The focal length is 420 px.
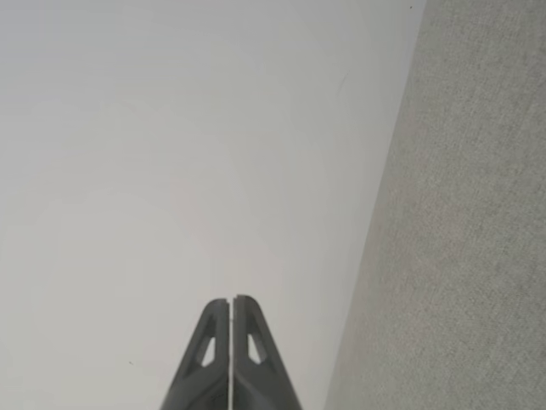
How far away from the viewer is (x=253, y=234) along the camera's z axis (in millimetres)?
557

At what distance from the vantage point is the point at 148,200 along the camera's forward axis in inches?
20.57

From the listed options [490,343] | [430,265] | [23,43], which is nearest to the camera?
[490,343]

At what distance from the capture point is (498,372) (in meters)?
0.20

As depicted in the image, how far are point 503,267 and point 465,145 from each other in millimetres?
74

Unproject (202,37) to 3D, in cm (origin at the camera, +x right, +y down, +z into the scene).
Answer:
(-8.0, -18.3, 49.1)

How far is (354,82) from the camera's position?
0.53m

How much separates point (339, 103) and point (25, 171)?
0.39 metres

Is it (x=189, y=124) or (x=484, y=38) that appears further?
(x=189, y=124)

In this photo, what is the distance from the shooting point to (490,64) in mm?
235

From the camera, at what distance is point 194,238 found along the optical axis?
1.786 ft

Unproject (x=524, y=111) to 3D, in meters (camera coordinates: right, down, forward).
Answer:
(0.111, -0.040, 0.206)

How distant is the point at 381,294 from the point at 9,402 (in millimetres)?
592

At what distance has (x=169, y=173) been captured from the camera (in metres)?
0.52

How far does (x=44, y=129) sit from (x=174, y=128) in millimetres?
152

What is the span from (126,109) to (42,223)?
18.1cm

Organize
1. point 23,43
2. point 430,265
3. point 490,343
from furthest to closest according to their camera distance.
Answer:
point 23,43
point 430,265
point 490,343

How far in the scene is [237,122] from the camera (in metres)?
0.52

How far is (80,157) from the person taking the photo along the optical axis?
496 millimetres

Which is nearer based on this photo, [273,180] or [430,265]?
[430,265]

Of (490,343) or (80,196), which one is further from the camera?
(80,196)

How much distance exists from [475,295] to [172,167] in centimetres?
38.3

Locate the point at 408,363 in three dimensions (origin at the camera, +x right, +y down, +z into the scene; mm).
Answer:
(91, 106, 281)
